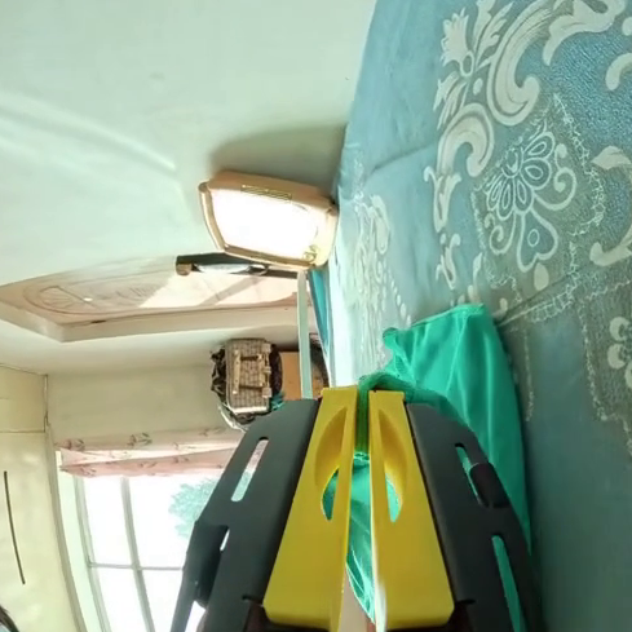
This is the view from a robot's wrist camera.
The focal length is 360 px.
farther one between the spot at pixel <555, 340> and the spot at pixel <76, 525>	spot at pixel <76, 525>
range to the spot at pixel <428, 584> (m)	0.05
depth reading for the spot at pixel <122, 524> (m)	2.98
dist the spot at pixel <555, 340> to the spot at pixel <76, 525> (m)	4.37
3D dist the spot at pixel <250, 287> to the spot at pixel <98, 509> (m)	3.02
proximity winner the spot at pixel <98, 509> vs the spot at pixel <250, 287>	spot at pixel <250, 287>
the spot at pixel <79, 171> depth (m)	0.80
